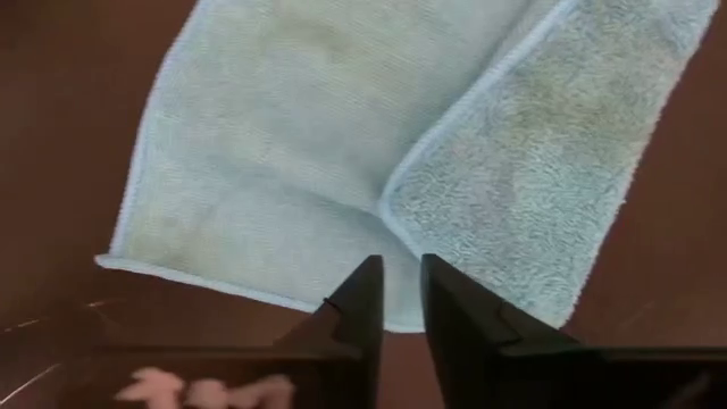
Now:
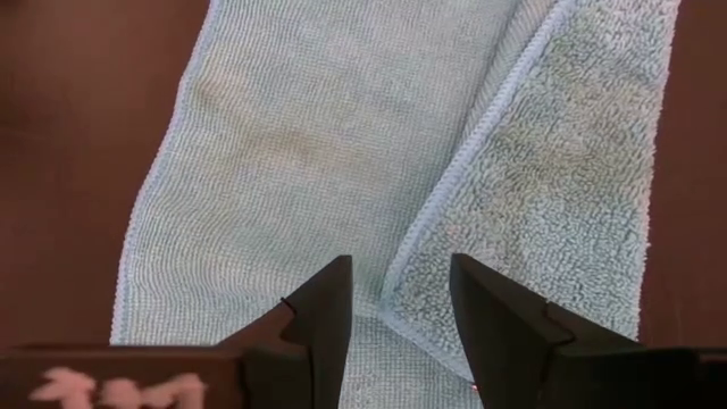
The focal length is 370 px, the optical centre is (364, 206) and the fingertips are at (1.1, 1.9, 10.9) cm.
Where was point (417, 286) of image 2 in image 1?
[415, 192]
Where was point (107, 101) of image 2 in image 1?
out of view
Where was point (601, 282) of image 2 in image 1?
[573, 224]
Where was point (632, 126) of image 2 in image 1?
[646, 91]
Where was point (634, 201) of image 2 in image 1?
[624, 161]
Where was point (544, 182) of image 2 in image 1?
[551, 126]
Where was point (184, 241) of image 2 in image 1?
[207, 109]
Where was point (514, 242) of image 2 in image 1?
[508, 173]
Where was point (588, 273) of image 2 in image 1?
[565, 214]
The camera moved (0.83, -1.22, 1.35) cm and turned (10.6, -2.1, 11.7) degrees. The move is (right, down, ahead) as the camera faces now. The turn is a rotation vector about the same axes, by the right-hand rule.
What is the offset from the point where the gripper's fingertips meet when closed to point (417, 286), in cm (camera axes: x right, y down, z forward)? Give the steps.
Match in image 1: (415, 192)
Lens distortion: small
With the camera's turn undone = (415, 192) rotated by (-10.6, 2.1, -11.7) degrees = (432, 249)
Parallax in y = 249 - 286 = -37 px
Pixels from centre = 249 - 206 = 43 px
Depth = (focal length * move down - pixels from centre * move ahead) / parallax = (370 * (-1.22) - 43 * 1.35) / (-37) = (-451.4 - 58.05) / (-37) = -509.45 / (-37) = 13.8 cm
Right of the camera = (x - centre x) * depth / focal length = (417 - 364) * 13.8 / 370 = 2.0 cm
Down from the camera = (y - centre y) * depth / focal length = (286 - 206) * 13.8 / 370 = 3.0 cm
From the fingertips = (right, down, depth) - fingertips = (2.0, 3.0, 13.8) - (1.1, 1.9, 10.9) = (0.9, 1.1, 2.9) cm
If I closed now, would that point be between the fingertips? no
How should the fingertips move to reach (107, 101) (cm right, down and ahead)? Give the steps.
Match in image 1: out of view, so can't triangulate
Depth ≈ 16.1 cm
Right of the camera ≈ -11.4 cm
Down from the camera ≈ -4.6 cm
From the fingertips = (right, down, depth) - fingertips = (-11.4, -4.6, 16.1) - (1.1, 1.9, 10.9) = (-12.5, -6.5, 5.2) cm
If I closed now, would that point be between the fingertips? no
